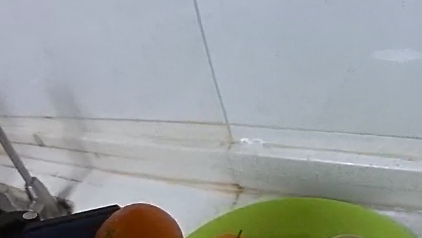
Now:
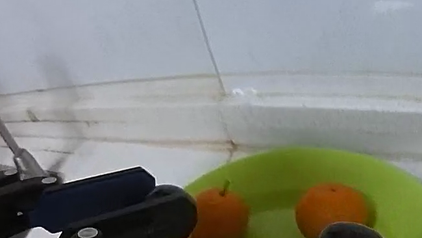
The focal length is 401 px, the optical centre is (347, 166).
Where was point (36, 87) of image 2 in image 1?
[44, 113]
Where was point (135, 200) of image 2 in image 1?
moved
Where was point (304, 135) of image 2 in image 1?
[306, 184]
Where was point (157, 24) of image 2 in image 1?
[171, 72]
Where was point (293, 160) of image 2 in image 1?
[296, 209]
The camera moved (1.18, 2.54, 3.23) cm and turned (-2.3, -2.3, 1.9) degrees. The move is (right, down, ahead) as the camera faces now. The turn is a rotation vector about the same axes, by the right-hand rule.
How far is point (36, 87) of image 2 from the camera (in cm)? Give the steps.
Same point in image 1: (44, 113)
Lens distortion: too large to triangulate
Depth by eye ~ 36.6 cm
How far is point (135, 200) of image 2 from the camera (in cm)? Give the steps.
Same point in image 1: it moved, so can't triangulate
Depth by eye ~ 15.3 cm
